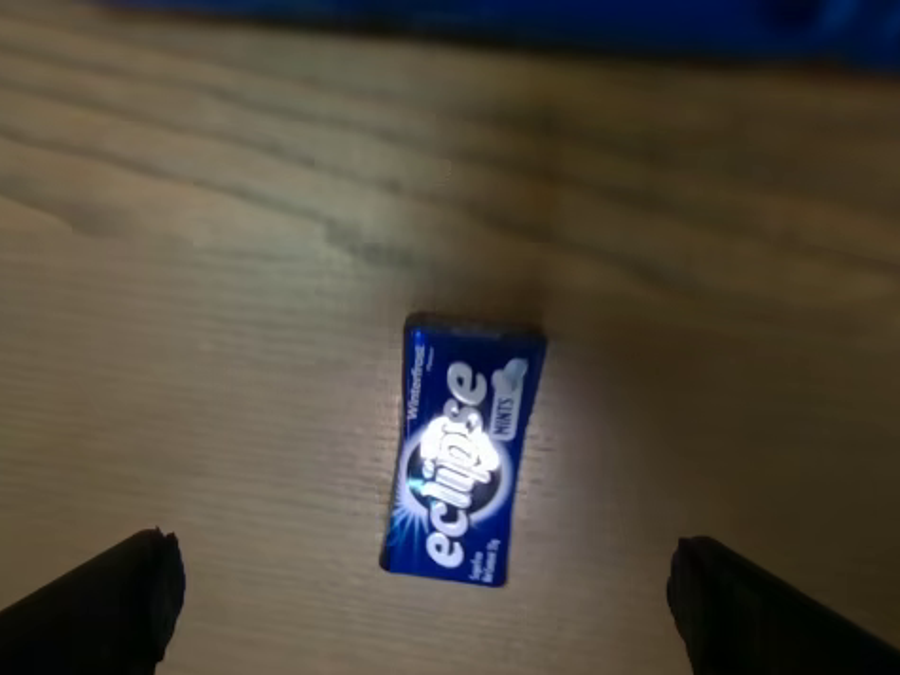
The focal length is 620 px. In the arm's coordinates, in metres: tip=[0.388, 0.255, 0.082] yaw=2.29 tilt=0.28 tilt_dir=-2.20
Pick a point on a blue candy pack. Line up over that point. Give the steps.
Blue candy pack: at (468, 450)
Going straight down, the gripper lands at: (453, 404)
Error right in the picture ≈ 0.004 m
Error up in the picture ≈ -0.013 m
Picture right, in the arm's axes = (cos(yaw), sin(yaw)) = (cos(2.29), sin(2.29)) = (-0.659, 0.752)
Picture up, in the arm's axes = (-sin(yaw), cos(yaw)) = (-0.752, -0.659)
Move = error right × picture right + error up × picture up = 0.004 × (-0.659, 0.752) + (-0.013) × (-0.752, -0.659) = (0.007, 0.012) m
Target = tip + move = (0.388, 0.255) + (0.007, 0.012) = (0.395, 0.267) m
Length of the move = √(0.007² + 0.012²) = 0.014 m
Lined up already (within 0.02 m)? 0.014 < 0.02, so yes
